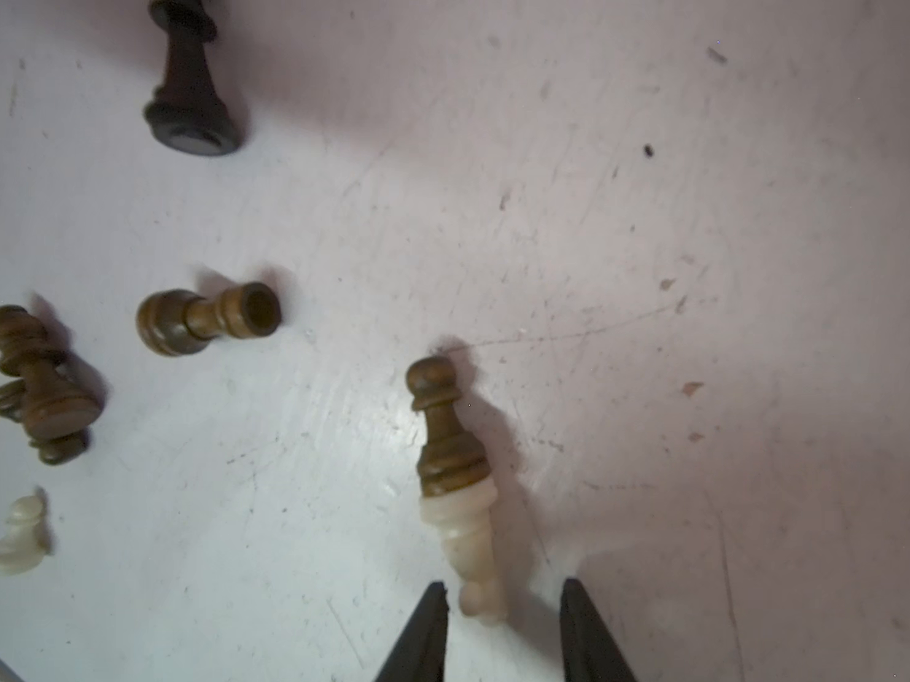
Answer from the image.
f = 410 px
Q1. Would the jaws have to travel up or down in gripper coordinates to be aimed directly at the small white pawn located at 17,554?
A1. down

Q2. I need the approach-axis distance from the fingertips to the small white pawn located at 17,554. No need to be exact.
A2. 4 centimeters

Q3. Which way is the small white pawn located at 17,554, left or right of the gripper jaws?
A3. left

